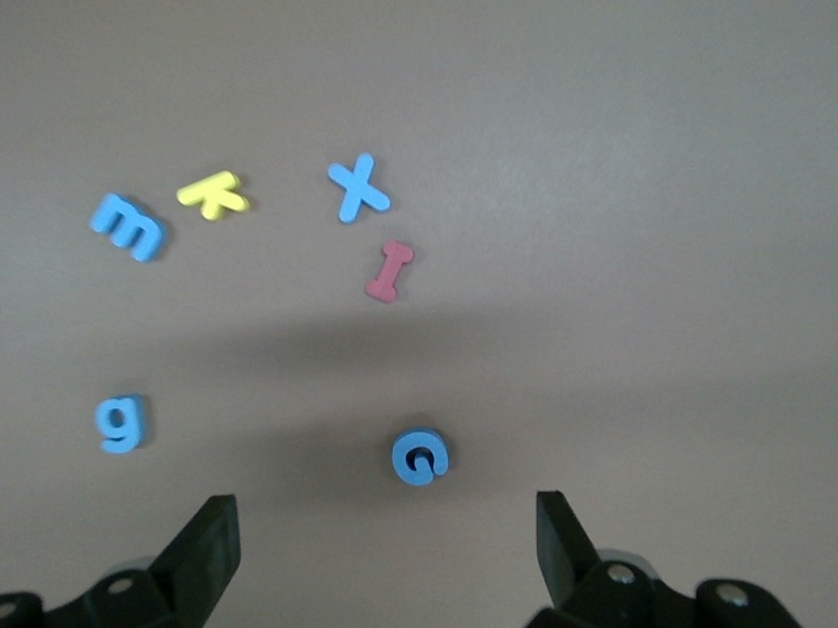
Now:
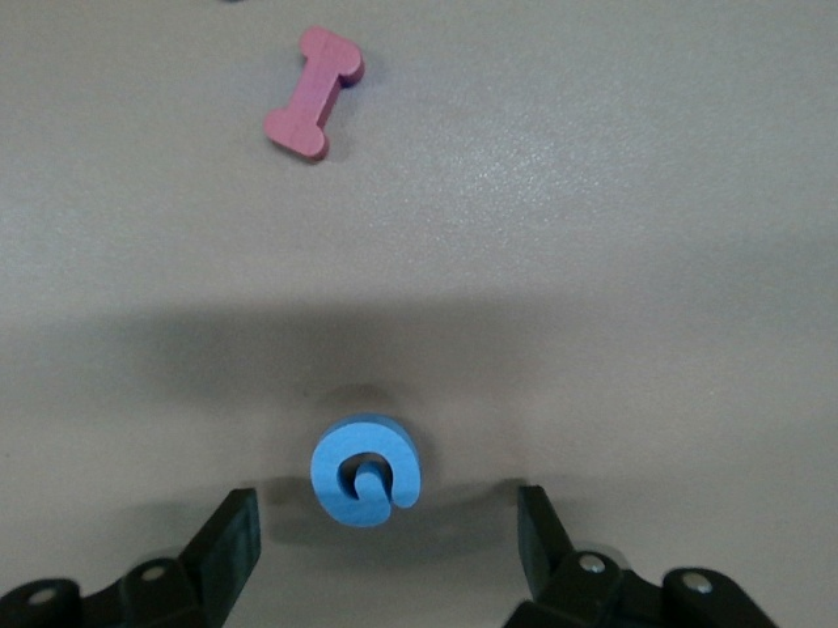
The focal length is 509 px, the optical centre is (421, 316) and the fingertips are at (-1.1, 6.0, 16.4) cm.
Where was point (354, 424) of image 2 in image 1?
[414, 433]
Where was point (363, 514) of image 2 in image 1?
[418, 478]
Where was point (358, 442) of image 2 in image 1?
[416, 442]
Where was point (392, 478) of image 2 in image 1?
[433, 460]
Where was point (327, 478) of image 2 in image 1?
[401, 459]
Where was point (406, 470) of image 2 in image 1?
[440, 455]
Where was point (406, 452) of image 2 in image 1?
[440, 446]
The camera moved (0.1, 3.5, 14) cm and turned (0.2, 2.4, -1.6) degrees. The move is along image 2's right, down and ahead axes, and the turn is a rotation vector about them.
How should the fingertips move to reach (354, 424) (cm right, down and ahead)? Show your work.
Same point in image 1: (414, 433)
Lens distortion: small
With the camera's turn undone = (414, 433) rotated by (-0.2, -2.4, 1.6) degrees = (389, 435)
Disparity in x = 389 − 354 = 35 px
Pixels from centre = 389 − 421 = -32 px
Depth = (focal length × move right − pixels from centre × move ahead) / disparity = (509 × 0.1 − (-32) × 14) / 35 = (50.9 − (-448)) / 35 = 498.9 / 35 = 14.3 cm
Right of the camera = (x − centre x) × depth / focal length = (354 − 421) × 14.3 / 509 = -1.9 cm
Down from the camera = (y − centre y) × depth / focal length = (424 − 316) × 14.3 / 509 = 3.0 cm
Offset = (right, down, depth) − fingertips = (-1.9, 3.0, 14.3) − (-1.1, 6.0, 16.4) = (-0.8, -3.0, -2.1) cm
Would closing now pinch that exact spot? no
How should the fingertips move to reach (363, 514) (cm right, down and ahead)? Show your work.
Same point in image 1: (418, 478)
Lens distortion: small
With the camera's turn undone = (418, 478) rotated by (-0.2, -2.4, 1.6) degrees = (392, 480)
Disparity in y = 480 − 514 = -34 px
Pixels from centre = 480 − 316 = 164 px
Depth = (focal length × move down − pixels from centre × move ahead) / disparity = (509 × 3.5 − 164 × 14) / (-34) = (1781.5 − 2296) / (-34) = -514.5 / (-34) = 15.1 cm
Right of the camera = (x − centre x) × depth / focal length = (363 − 421) × 15.1 / 509 = -1.7 cm
Down from the camera = (y − centre y) × depth / focal length = (514 − 316) × 15.1 / 509 = 5.9 cm
Offset = (right, down, depth) − fingertips = (-1.7, 5.9, 15.1) − (-1.1, 6.0, 16.4) = (-0.6, -0.1, -1.3) cm
Would closing now pinch that exact spot? yes
